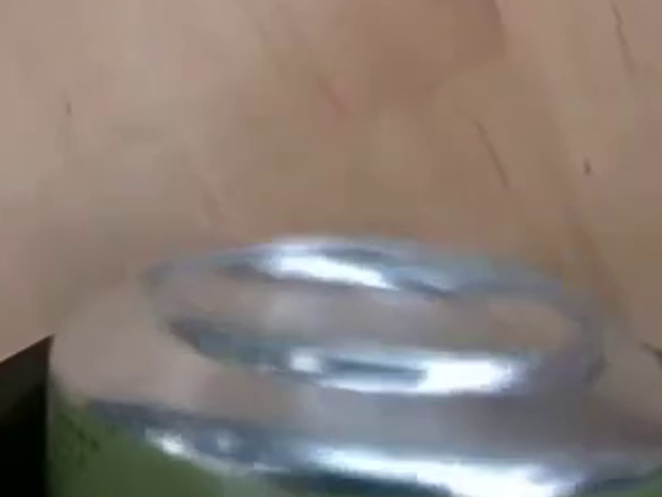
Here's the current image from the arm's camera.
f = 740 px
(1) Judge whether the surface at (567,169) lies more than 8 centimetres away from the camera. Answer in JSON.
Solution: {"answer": true}
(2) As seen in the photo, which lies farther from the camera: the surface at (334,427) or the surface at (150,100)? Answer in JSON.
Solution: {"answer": "surface at (150,100)"}
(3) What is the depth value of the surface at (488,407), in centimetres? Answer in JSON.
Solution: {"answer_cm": 7.7}
